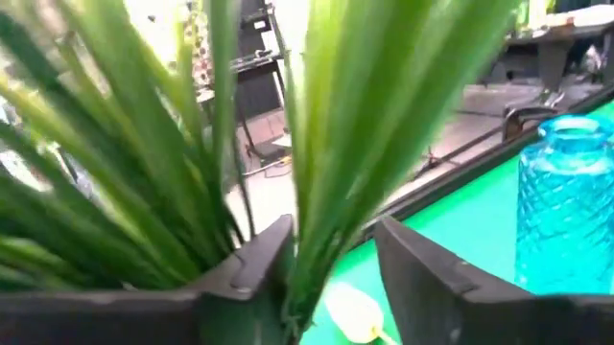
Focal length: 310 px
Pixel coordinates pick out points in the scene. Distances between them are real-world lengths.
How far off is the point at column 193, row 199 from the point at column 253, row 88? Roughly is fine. ~327 centimetres
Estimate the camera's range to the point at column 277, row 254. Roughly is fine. ~7 centimetres
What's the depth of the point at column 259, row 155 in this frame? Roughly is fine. ~322 centimetres
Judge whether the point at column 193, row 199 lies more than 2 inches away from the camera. yes
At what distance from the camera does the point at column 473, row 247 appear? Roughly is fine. ~29 centimetres
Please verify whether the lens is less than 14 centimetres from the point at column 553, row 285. no
